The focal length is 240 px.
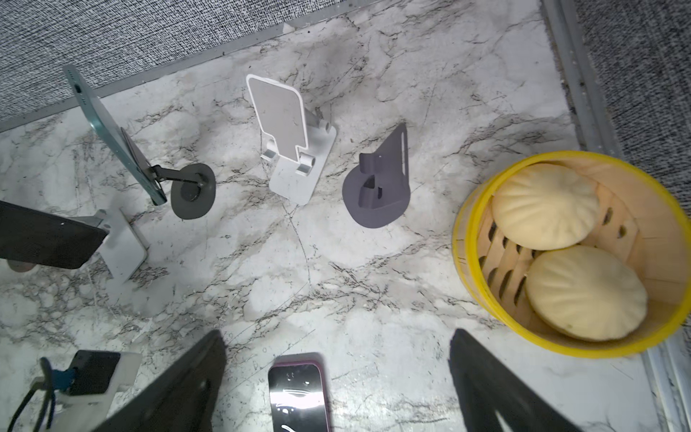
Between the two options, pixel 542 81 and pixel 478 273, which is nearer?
pixel 478 273

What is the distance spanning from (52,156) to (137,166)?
1.350ft

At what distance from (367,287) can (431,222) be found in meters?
0.107

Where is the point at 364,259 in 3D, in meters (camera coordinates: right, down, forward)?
(0.036, 0.060, 0.303)

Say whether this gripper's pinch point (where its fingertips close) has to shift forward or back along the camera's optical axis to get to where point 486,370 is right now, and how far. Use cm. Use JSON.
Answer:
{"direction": "back", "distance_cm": 2.2}

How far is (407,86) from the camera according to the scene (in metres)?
0.319

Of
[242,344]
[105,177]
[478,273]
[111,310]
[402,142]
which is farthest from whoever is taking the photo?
[105,177]

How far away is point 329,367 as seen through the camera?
0.969 ft

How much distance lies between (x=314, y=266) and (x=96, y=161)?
1.471 feet

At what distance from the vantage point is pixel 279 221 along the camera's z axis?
337mm

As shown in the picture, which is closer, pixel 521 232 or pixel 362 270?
pixel 521 232

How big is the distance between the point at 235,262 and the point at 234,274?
1.6 centimetres

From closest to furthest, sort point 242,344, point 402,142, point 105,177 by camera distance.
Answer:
point 402,142, point 242,344, point 105,177

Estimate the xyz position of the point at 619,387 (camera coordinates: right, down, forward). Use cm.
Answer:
(27.2, 16.1, 23.1)

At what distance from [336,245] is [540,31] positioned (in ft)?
1.132

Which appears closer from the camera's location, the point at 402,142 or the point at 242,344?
the point at 402,142

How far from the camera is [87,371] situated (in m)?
0.220

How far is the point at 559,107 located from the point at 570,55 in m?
0.075

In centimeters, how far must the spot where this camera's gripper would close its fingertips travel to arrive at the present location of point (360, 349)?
22.6

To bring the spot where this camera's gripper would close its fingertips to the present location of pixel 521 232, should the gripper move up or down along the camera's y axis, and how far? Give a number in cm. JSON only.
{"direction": "up", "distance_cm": 2.9}

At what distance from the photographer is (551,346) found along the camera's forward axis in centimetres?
19.8

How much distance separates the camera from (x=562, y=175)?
206mm

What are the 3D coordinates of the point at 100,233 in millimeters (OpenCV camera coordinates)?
(-336, 35, 345)

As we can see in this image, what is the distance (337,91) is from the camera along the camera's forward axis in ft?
1.121

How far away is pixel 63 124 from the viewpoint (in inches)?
18.58

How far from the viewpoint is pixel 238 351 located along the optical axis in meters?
0.325

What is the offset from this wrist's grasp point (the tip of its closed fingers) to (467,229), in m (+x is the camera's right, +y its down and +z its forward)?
(0.125, -0.031, 0.133)
